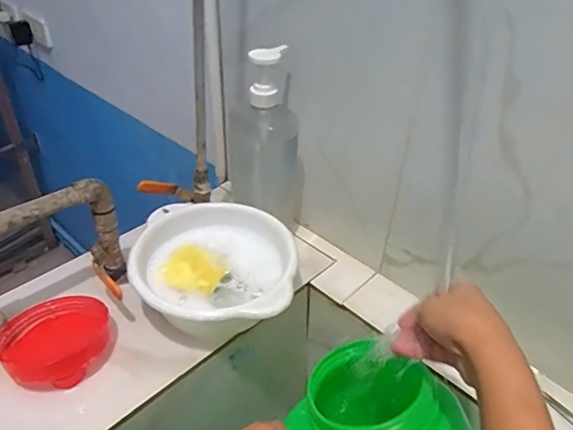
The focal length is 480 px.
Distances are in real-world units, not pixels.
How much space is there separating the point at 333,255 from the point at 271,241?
0.129 m

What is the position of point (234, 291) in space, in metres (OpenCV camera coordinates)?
(-0.065, 0.096, 0.596)

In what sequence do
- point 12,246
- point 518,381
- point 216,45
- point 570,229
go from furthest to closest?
point 12,246 > point 216,45 > point 570,229 > point 518,381

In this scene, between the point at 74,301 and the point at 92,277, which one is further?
the point at 92,277

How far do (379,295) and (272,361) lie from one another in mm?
175

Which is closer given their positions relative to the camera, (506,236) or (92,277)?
(506,236)

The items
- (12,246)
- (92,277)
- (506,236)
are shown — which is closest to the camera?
(506,236)

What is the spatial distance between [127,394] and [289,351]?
0.248 m

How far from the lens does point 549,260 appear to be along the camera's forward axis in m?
0.504

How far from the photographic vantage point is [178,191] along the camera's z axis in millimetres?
703

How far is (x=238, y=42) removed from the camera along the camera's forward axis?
27.49 inches

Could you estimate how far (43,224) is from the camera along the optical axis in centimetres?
178.3

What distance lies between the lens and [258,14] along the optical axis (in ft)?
2.154

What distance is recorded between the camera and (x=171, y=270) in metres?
0.612

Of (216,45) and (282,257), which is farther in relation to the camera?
(216,45)

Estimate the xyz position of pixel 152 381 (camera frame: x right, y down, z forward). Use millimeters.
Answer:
(-150, 187, 531)

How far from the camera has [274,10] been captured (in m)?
0.636

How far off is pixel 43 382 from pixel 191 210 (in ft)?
0.897

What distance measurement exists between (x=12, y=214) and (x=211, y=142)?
1.320 feet

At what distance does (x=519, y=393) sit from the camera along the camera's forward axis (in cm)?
29.1

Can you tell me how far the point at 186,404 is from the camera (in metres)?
0.567

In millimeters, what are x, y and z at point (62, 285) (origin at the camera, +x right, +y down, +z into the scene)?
(-309, 97, 650)

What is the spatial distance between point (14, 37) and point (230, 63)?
0.925m
